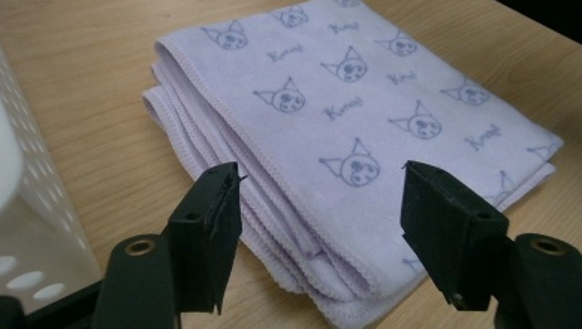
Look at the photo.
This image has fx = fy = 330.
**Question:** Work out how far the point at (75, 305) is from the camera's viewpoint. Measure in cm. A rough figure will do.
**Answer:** About 6 cm.

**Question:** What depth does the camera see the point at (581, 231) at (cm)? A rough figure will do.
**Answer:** The camera is 18 cm from the point at (581, 231).

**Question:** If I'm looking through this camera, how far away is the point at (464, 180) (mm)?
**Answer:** 167 mm from the camera.

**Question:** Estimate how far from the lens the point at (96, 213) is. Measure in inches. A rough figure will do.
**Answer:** Roughly 6 in from the viewpoint.

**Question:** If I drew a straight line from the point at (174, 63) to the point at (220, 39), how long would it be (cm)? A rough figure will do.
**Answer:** The distance is about 3 cm.

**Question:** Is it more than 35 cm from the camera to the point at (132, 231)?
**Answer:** no

